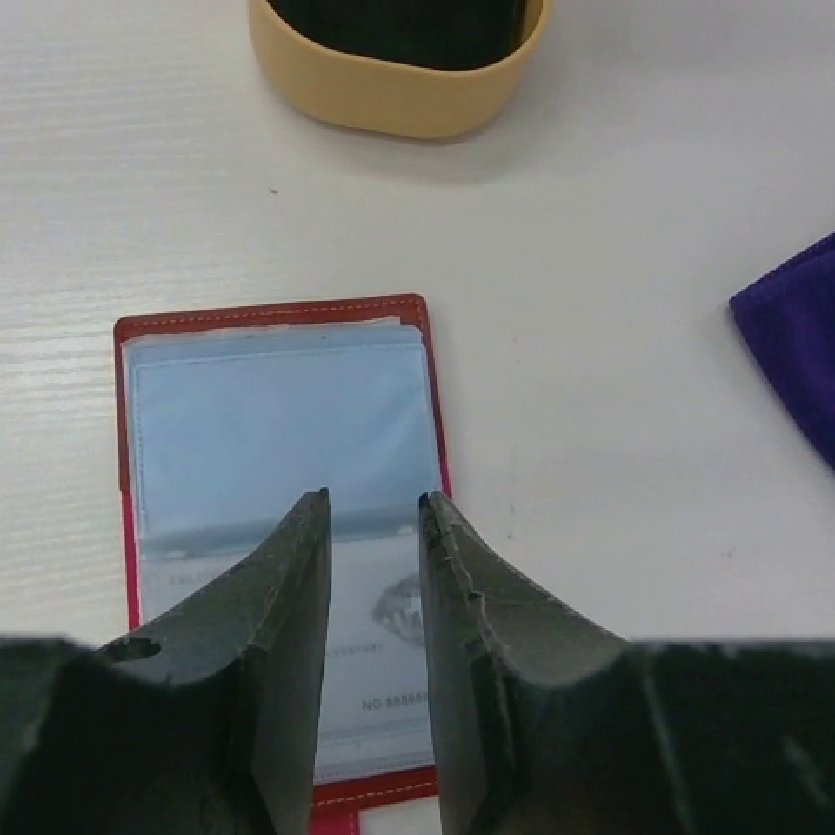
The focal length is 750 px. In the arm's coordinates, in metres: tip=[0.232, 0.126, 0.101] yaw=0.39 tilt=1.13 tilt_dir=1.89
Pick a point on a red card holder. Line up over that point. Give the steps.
Red card holder: at (350, 795)
Spot straight below the gripper: (329, 542)
Gap right in the picture: about 0.007 m
Gap up in the picture: about -0.073 m
Picture right, in the arm's axes = (cos(yaw), sin(yaw)) = (cos(0.39), sin(0.39)) = (0.925, 0.380)
Picture up, in the arm's axes = (-sin(yaw), cos(yaw)) = (-0.380, 0.925)
Move = gap right * picture right + gap up * picture up = 0.007 * (0.925, 0.380) + (-0.073) * (-0.380, 0.925) = (0.034, -0.065) m
Target = tip + move = (0.232, 0.126) + (0.034, -0.065) = (0.266, 0.061) m
Length of the move = sqrt(0.034^2 + (-0.065)^2) = 0.073 m
Already lined up (within 0.02 m)? 0.073 >= 0.02, so no
